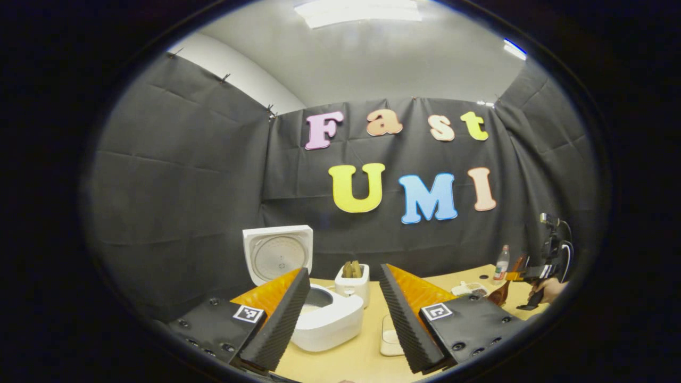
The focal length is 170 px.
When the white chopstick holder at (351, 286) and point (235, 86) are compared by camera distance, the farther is point (235, 86).
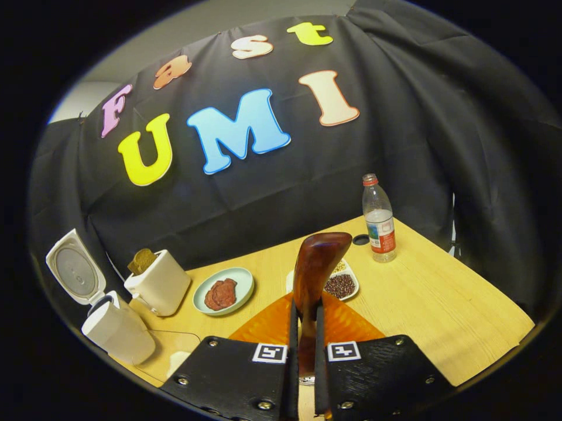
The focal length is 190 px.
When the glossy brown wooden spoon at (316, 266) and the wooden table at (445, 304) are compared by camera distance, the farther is the wooden table.
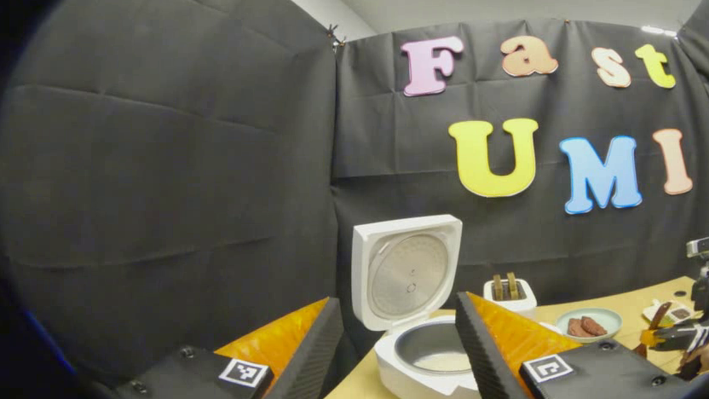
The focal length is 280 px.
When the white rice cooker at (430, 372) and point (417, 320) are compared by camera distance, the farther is point (417, 320).
